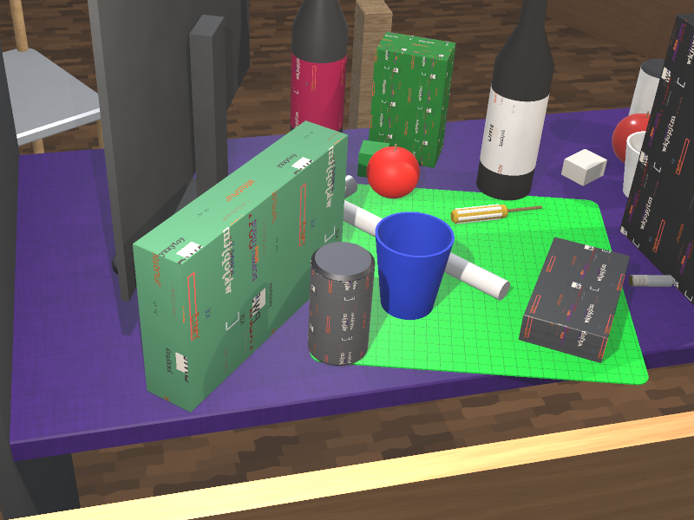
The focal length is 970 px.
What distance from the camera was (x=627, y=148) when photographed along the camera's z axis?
1.31m

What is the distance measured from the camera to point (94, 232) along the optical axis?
121.6 cm

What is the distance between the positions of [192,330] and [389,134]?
21.90 inches

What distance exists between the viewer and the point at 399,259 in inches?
41.19

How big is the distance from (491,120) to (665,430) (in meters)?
0.72

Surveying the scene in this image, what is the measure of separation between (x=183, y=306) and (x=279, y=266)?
0.17 metres

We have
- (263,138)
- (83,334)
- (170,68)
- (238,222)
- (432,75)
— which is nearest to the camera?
(238,222)

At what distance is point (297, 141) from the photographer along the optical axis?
1049 mm

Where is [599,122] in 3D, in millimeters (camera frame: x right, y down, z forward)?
(396, -216, 1524)

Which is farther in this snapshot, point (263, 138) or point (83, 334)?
point (263, 138)

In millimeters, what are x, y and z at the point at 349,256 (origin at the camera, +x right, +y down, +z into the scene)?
(2, -4, 994)

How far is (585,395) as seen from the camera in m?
2.24

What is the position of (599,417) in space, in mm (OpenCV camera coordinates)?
(571, 355, 2189)

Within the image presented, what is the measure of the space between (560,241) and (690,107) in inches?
8.46

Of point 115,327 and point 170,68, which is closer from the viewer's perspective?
point 170,68

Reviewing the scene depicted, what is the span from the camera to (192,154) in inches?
44.09

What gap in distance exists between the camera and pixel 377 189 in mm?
1287

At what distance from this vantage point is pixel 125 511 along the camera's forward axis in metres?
0.55

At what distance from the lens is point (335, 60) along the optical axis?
1.30 metres

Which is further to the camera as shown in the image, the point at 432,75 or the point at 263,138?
the point at 263,138

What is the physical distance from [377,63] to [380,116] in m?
0.08

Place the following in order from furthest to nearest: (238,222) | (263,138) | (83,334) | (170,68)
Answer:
(263,138)
(83,334)
(170,68)
(238,222)

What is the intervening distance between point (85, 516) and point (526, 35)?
86.6cm
